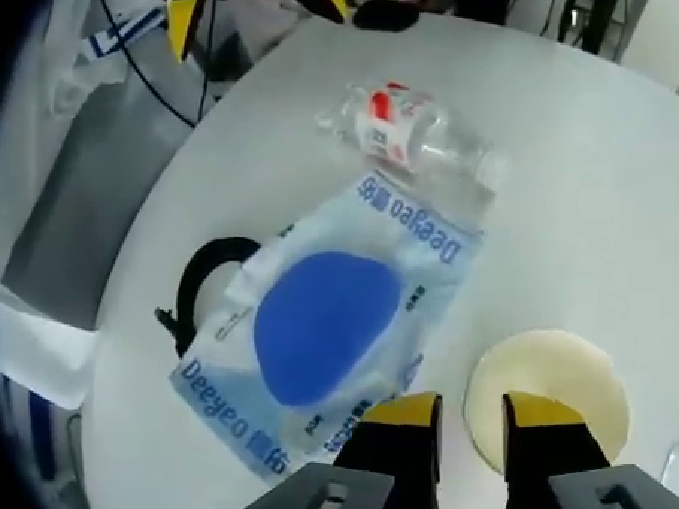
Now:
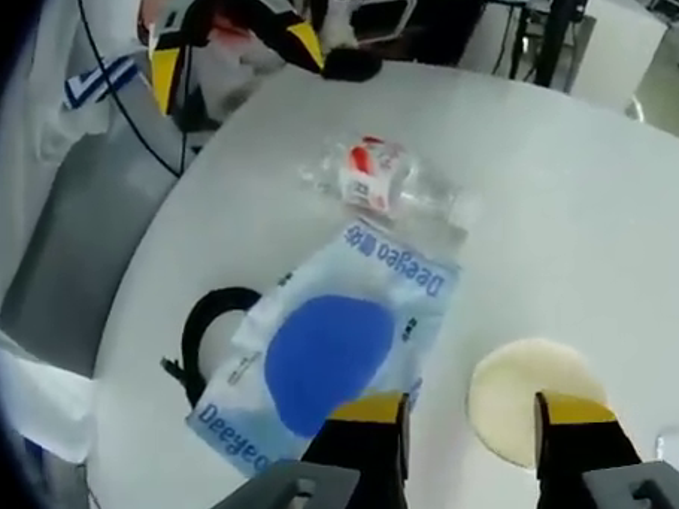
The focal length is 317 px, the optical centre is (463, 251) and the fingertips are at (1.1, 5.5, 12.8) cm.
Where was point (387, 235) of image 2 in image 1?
[404, 190]
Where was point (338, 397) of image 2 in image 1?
[333, 368]
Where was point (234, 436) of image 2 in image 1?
[214, 397]
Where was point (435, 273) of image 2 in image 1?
[450, 238]
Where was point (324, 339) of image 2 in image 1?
[323, 299]
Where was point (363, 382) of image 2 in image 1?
[360, 352]
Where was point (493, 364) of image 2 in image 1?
[506, 352]
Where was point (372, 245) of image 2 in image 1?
[385, 200]
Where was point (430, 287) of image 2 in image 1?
[444, 252]
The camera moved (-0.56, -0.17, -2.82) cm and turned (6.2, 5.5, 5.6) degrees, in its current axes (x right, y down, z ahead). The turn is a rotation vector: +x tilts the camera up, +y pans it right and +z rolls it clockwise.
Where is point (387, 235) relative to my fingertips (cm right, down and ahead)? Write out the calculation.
In image 1: (404, 190)
Lens distortion: small
Corrected for the turn = (404, 190) rotated by (-6.2, -5.5, -5.6) degrees = (369, 232)
Shift in x = 369 - 387 = -18 px
Pixels from centre = 369 - 463 = -94 px
Depth = (focal length * move right - pixels from centre * move ahead) / shift = (317 * (-0.56) - (-94) * (-2.82)) / (-18) = (-177.52 - 265.08) / (-18) = -442.6 / (-18) = 24.6 cm
Right of the camera ≈ -6.1 cm
Down from the camera ≈ -1.3 cm
From the fingertips = (right, down, depth) - fingertips = (-6.1, -1.3, 24.6) - (1.1, 5.5, 12.8) = (-7.2, -6.8, 11.8) cm
Between the fingers? no
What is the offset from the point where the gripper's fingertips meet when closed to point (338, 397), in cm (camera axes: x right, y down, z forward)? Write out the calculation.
In image 1: (333, 368)
Lens distortion: too large to triangulate
Depth ≈ 17.9 cm
Right of the camera ≈ -8.2 cm
Down from the camera ≈ 9.6 cm
From the fingertips = (right, down, depth) - fingertips = (-8.2, 9.6, 17.9) - (1.1, 5.5, 12.8) = (-9.3, 4.1, 5.1) cm
Between the fingers? no
